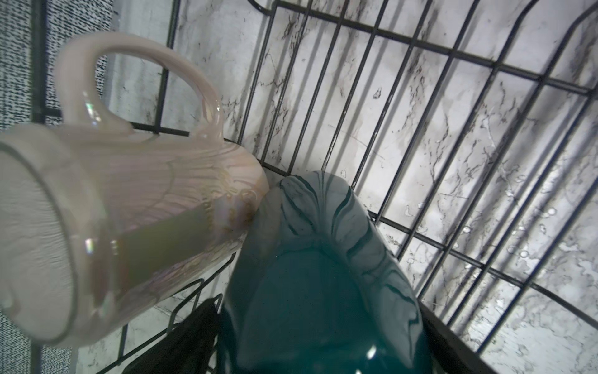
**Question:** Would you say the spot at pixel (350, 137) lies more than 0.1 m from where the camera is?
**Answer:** Yes

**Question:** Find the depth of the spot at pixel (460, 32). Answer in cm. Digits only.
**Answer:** 13.6

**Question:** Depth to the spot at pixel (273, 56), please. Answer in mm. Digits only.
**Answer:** 168

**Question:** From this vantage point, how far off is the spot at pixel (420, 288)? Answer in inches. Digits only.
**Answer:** 6.7

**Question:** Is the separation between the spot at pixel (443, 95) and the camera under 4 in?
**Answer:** No

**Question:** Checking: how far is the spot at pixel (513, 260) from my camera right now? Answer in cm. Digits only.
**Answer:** 15.2

